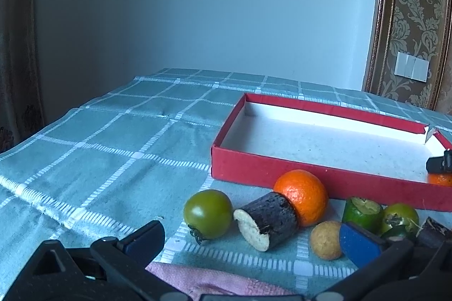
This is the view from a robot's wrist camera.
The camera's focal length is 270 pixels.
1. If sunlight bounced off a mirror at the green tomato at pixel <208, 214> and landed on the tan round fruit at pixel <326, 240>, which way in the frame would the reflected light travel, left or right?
right
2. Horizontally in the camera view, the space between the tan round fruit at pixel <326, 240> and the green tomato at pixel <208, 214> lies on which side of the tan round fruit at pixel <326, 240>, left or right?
left
